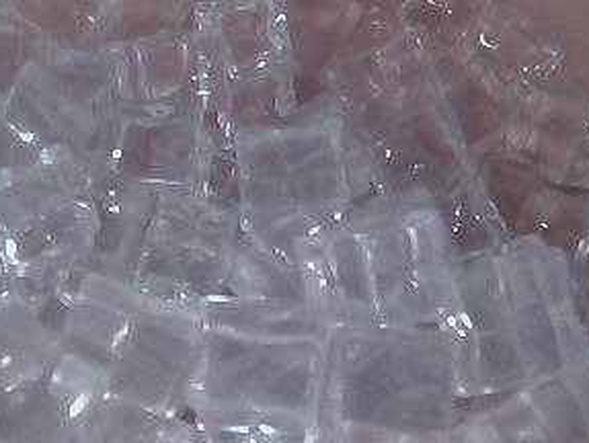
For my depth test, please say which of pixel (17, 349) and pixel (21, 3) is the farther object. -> pixel (21, 3)
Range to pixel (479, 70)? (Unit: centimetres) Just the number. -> 24.9
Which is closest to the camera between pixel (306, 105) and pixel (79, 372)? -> pixel (79, 372)
